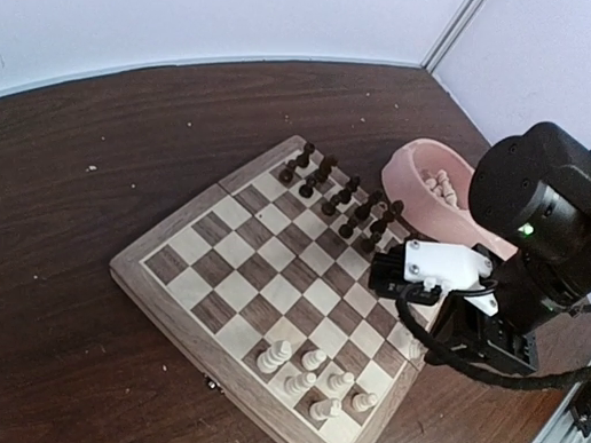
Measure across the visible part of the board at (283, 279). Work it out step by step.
Actual span ≈ 28.6 cm
Edges: (198, 196), (403, 396)
Span in the image = sqrt((403 - 198)^2 + (396 - 196)^2) = 286 px
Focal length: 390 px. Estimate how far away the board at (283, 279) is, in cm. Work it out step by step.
Distance = focal length * actual span / span in the image = 390 * 28.6 / 286 = 39.0 cm
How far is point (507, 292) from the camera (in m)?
0.24
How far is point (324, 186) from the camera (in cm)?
44.6
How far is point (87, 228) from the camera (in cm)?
35.7
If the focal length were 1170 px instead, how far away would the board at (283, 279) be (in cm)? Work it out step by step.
Distance = focal length * actual span / span in the image = 1170 * 28.6 / 286 = 117.0 cm
